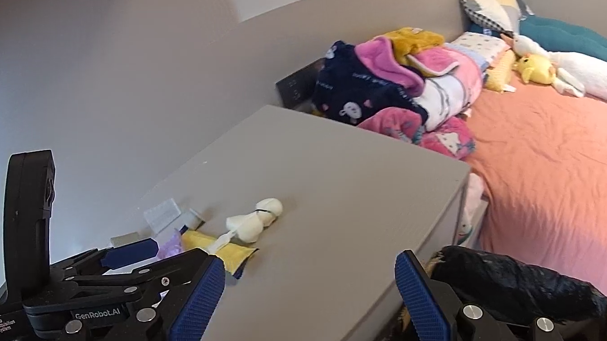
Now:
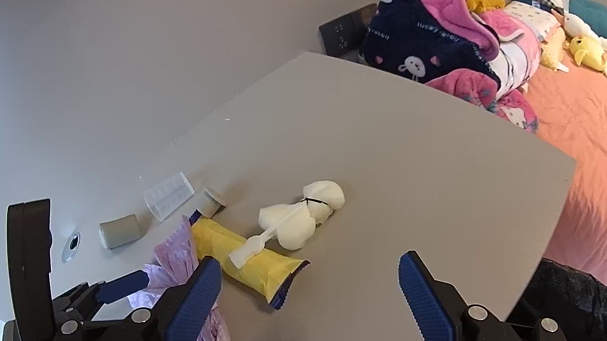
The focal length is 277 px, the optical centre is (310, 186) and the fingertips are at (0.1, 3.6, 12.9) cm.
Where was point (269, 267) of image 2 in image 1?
[233, 253]
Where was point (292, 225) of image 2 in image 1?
[247, 226]
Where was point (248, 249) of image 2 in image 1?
[219, 242]
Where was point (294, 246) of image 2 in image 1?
[249, 240]
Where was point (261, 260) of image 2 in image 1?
[227, 249]
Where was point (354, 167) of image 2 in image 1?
[296, 188]
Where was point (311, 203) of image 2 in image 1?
[260, 212]
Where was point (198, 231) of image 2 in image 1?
[186, 237]
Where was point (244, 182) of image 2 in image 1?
[218, 204]
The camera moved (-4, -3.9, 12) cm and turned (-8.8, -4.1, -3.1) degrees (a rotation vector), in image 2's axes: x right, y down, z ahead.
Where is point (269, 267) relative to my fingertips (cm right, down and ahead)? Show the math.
Match in image 1: (233, 253)
Lens distortion: small
Corrected for the turn = (233, 253) rotated by (8.8, 4.1, 3.1) degrees = (253, 205)
Disparity in y = 205 - 267 = -62 px
Pixels from centre = 205 - 186 = 19 px
Depth = (focal length * move down - pixels from centre * move ahead) / disparity = (277 * (-3.9) - 19 * 12) / (-62) = (-1080.3 - 228) / (-62) = -1308.3 / (-62) = 21.1 cm
Right of the camera: about -3.2 cm
Down from the camera: about 6.4 cm
From the fingertips = (right, down, depth) - fingertips = (-3.2, 6.4, 21.1) - (0.1, 3.6, 12.9) = (-3.3, 2.8, 8.2) cm
Between the fingers? no
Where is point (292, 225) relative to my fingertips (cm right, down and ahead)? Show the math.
Match in image 1: (247, 226)
Lens distortion: small
Corrected for the turn = (247, 226) rotated by (8.8, 4.1, 3.1) degrees = (267, 180)
Disparity in y = 180 - 225 = -45 px
Pixels from centre = 180 - 186 = -6 px
Depth = (focal length * move down - pixels from centre * move ahead) / disparity = (277 * (-3.9) - (-6) * 12) / (-45) = (-1080.3 - (-72)) / (-45) = -1008.3 / (-45) = 22.4 cm
Right of the camera = (x - centre x) * depth / focal length = (292 - 310) * 22.4 / 277 = -1.5 cm
Down from the camera = (y - centre y) * depth / focal length = (225 - 186) * 22.4 / 277 = 3.2 cm
From the fingertips = (right, down, depth) - fingertips = (-1.5, 3.2, 22.4) - (0.1, 3.6, 12.9) = (-1.6, -0.4, 9.5) cm
Between the fingers? no
